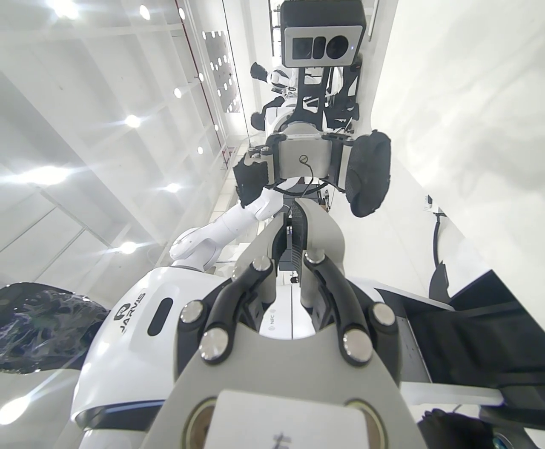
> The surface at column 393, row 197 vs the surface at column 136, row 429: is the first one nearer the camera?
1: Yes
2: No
2
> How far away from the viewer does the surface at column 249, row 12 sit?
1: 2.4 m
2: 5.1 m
2
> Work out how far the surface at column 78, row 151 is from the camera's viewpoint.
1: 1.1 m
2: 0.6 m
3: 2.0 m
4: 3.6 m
4
